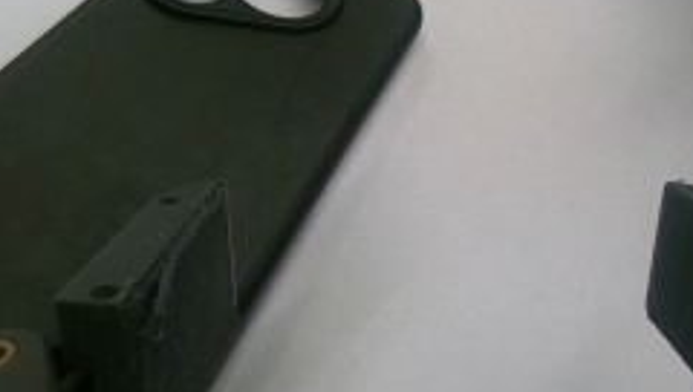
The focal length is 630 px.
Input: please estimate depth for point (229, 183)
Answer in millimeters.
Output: 150 mm
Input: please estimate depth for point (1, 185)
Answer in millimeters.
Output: 134 mm
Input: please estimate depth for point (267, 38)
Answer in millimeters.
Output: 174 mm
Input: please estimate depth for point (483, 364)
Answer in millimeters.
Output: 158 mm
